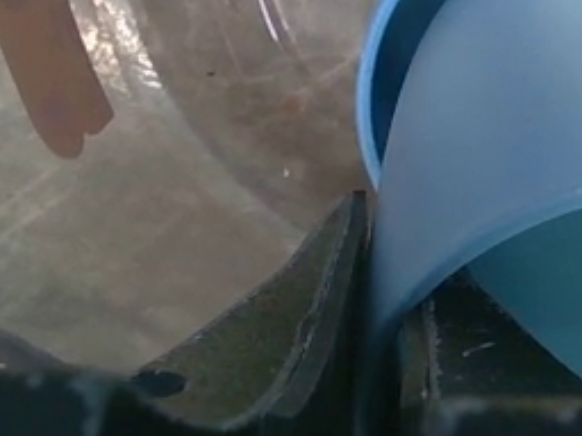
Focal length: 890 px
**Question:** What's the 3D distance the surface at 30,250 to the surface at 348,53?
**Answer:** 131 mm

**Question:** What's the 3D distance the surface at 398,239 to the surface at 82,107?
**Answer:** 154 mm

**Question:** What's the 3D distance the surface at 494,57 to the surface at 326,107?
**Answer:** 184 mm

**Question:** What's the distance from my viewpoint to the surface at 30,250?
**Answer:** 331 mm

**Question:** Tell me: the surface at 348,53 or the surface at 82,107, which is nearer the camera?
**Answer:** The surface at 82,107

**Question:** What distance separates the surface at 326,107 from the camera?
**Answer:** 313 mm

